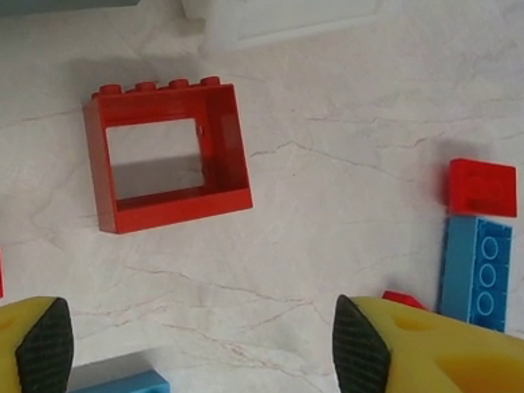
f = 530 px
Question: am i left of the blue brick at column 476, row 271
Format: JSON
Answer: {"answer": true}

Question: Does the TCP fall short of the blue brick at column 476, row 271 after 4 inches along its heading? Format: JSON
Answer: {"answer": true}

